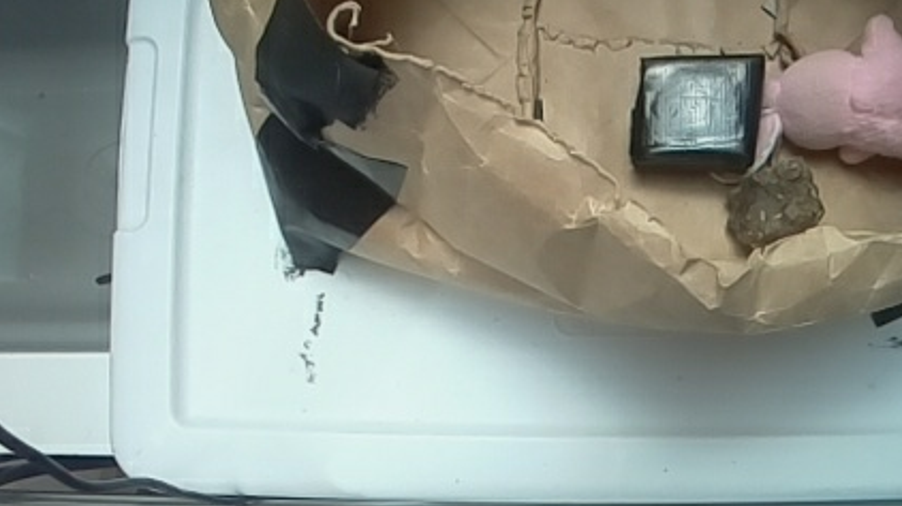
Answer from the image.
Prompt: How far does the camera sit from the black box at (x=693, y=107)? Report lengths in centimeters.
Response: 26.8 cm

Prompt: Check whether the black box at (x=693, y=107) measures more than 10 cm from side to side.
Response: no

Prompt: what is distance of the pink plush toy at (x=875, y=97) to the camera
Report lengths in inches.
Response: 9.9 in

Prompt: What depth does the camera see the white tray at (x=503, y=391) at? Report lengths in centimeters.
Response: 29.2 cm

